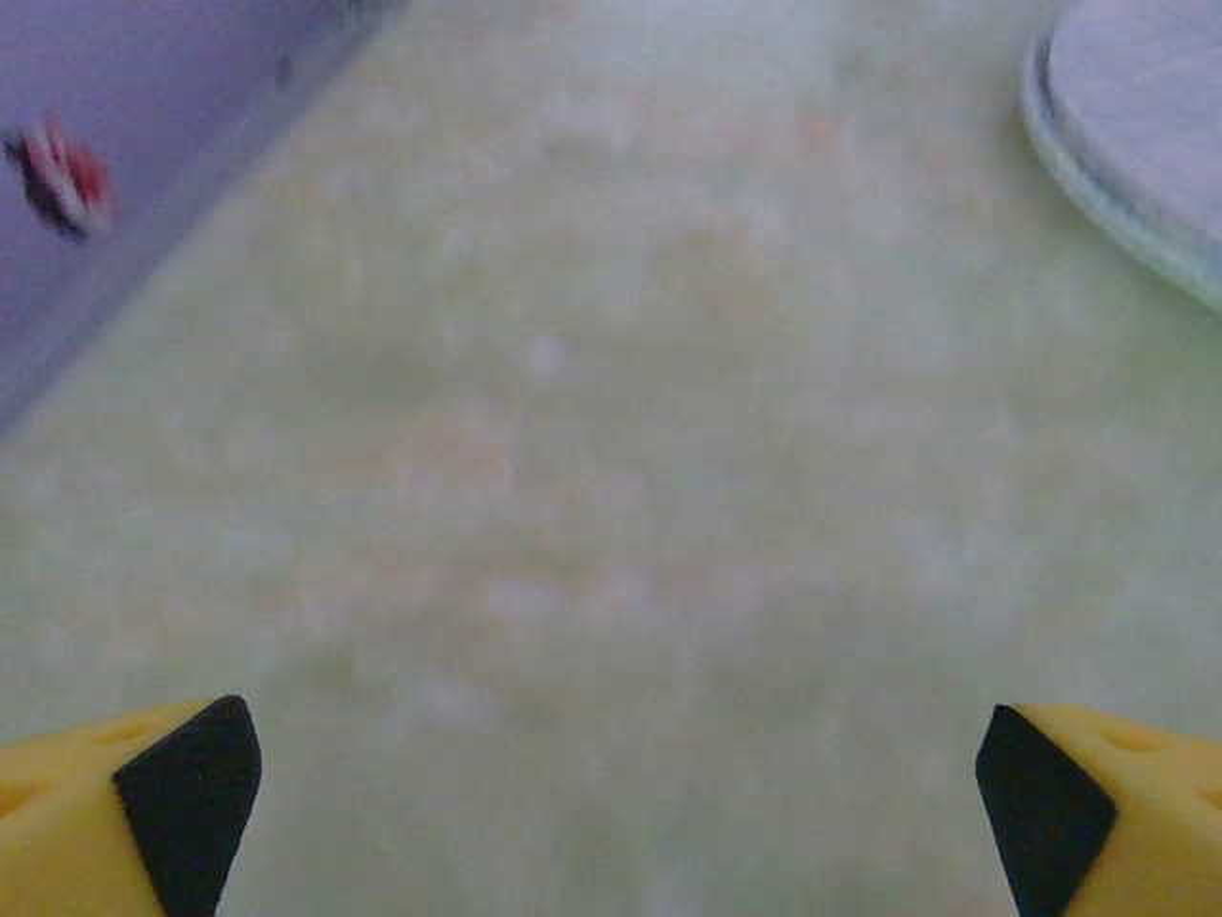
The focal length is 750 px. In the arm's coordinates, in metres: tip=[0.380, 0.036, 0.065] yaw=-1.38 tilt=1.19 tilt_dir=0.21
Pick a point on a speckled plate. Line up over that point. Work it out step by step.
Speckled plate: pixel (1121, 85)
Going straight down, the gripper lands at: (631, 799)
Error right in the picture ≈ 0.152 m
Error up in the picture ≈ 0.200 m
Picture right, in the arm's axes = (cos(yaw), sin(yaw)) = (cos(-1.38), sin(-1.38)) = (0.190, -0.982)
Picture up, in the arm's axes = (-sin(yaw), cos(yaw)) = (0.982, 0.190)
Move = error right * picture right + error up * picture up = 0.152 * (0.190, -0.982) + 0.200 * (0.982, 0.190) = (0.225, -0.111) m
Goal = tip + move = (0.380, 0.036) + (0.225, -0.111) = (0.605, -0.075) m
Length of the move = sqrt(0.225^2 + (-0.111)^2) = 0.251 m
Already lined up (within 0.02 m)? 0.251 >= 0.02, so no
